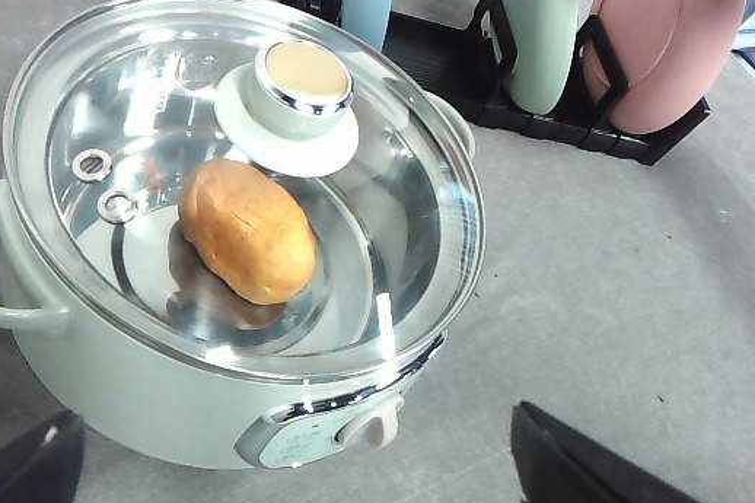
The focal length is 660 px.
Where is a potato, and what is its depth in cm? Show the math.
Location: (248, 229)
Edges: (191, 173), (304, 286)
Size in pixels = sqrt((304 - 191)^2 + (286 - 173)^2) = 160 px
True size ≈ 9.1 cm
Depth = focal length * true size / size in pixels = 660 * 9.1 / 160 = 37.5 cm
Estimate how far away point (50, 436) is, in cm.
11.2
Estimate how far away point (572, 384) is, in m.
0.50
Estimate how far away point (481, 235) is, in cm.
35.7
